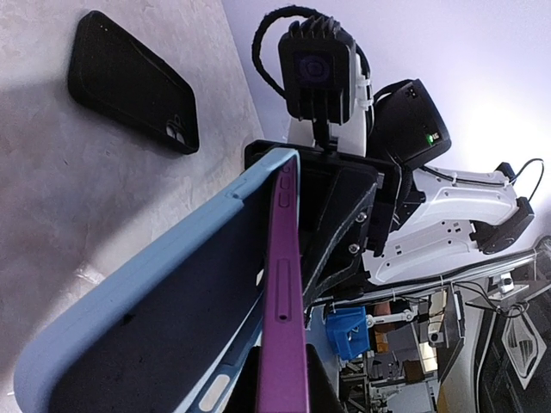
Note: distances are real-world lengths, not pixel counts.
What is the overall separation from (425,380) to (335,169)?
412.8 cm

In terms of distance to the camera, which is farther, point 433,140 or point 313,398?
point 433,140

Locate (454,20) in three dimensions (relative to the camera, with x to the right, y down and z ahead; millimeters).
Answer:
(388, -408, 497)

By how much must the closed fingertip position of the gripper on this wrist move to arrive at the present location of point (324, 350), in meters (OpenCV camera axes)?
(0.124, 0.328, 0.641)

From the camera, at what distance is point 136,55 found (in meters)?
0.204

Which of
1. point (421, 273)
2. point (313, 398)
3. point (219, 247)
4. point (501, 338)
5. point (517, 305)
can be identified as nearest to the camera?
point (313, 398)

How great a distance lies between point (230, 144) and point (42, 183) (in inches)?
11.51

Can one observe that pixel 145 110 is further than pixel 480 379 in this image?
No

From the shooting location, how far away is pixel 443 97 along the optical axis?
57.6cm

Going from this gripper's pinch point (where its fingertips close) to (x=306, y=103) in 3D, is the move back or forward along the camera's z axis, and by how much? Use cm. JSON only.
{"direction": "forward", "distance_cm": 5.5}

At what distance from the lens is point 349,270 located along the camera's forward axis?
171 millimetres

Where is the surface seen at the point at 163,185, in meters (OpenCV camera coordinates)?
(-0.090, -0.017, 0.230)

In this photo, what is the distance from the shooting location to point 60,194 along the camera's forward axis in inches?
5.15

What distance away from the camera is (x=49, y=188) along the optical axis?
12.4cm

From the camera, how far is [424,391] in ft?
9.796

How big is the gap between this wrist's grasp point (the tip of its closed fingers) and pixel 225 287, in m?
0.030

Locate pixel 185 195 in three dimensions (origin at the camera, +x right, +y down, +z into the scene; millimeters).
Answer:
(-80, -10, 261)

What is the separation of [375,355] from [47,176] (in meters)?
4.321

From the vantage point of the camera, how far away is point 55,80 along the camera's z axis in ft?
0.430

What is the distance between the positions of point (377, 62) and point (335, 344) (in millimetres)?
756

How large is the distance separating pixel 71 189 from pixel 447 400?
656.1 centimetres

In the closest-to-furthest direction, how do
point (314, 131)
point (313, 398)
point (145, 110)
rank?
point (313, 398) < point (314, 131) < point (145, 110)

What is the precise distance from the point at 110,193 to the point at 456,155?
709 millimetres

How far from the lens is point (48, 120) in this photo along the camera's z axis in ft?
0.415

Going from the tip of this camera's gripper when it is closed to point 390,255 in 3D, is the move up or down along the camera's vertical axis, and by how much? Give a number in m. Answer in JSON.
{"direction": "down", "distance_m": 0.037}

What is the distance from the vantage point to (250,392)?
65 mm

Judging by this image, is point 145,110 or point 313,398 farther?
point 145,110
